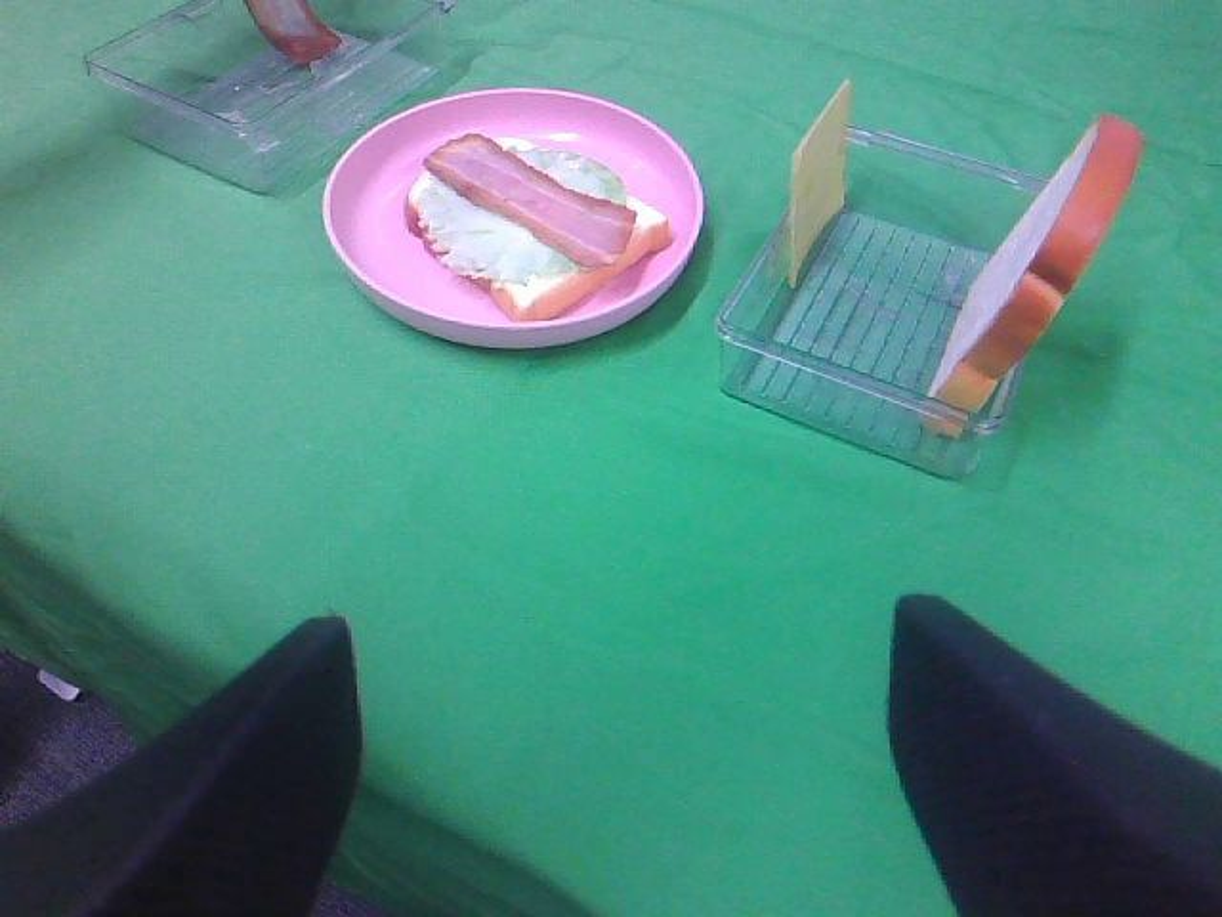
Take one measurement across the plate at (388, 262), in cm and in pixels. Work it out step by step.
Actual size ≈ 20.1 cm
Edge pixels: (325, 217), (701, 217)
Size in the image = 701 - 325 = 376 px
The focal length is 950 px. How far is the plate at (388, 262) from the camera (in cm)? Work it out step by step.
Distance from the camera = focal length * actual size / size in the image = 950 * 20.1 / 376 = 50.8 cm
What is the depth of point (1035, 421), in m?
0.465
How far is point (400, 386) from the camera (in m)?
0.466
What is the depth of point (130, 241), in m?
0.531
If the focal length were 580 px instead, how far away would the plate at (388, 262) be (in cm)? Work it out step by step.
Distance from the camera = focal length * actual size / size in the image = 580 * 20.1 / 376 = 31.0 cm
